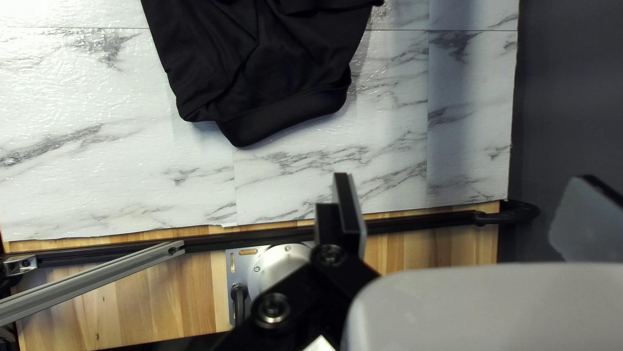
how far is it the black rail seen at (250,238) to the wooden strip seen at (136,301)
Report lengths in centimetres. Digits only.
18.9

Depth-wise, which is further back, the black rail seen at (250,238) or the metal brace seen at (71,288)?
black rail

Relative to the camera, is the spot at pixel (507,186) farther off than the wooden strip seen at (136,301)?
Yes

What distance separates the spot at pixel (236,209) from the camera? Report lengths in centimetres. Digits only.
55.1

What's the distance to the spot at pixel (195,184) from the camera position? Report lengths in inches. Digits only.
20.9

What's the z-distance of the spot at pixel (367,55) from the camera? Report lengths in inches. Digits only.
22.3

